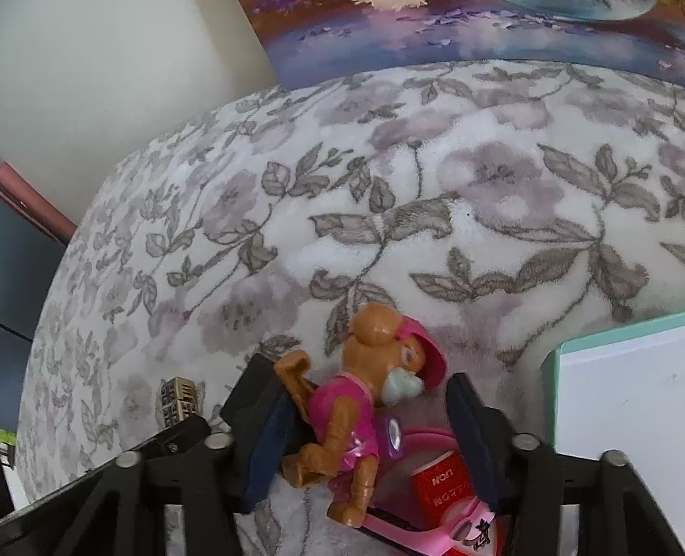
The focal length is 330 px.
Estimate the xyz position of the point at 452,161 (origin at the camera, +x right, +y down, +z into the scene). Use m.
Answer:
(0.067, -0.074, 0.185)

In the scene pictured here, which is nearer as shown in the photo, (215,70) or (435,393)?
(435,393)

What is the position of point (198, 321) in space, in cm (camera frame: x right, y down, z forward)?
(-10.1, 2.9, 20.9)

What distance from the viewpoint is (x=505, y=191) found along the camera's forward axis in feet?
0.525

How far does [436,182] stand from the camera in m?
0.182

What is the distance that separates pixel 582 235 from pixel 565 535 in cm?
14.2

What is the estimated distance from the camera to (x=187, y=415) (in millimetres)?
166

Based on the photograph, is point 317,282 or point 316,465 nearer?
point 316,465

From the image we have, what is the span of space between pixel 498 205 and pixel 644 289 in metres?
0.091

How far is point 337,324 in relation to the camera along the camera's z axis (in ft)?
0.542

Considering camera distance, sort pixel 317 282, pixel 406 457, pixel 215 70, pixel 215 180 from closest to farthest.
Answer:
pixel 406 457
pixel 317 282
pixel 215 180
pixel 215 70

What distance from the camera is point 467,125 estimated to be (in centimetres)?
19.5

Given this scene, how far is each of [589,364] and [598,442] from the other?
3.4 cm

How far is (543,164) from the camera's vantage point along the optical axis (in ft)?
0.517

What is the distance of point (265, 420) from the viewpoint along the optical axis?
84 mm

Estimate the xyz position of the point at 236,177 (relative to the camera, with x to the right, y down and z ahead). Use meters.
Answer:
(-0.098, -0.092, 0.276)

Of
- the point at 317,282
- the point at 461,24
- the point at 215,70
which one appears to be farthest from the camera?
the point at 215,70

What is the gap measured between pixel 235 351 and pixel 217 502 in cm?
13.8

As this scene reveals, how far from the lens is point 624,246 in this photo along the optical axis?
0.117m

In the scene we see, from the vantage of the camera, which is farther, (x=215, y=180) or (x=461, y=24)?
(x=215, y=180)

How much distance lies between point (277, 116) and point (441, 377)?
29.7 centimetres

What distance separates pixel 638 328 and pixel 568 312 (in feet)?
0.131

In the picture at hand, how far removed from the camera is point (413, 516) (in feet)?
0.325
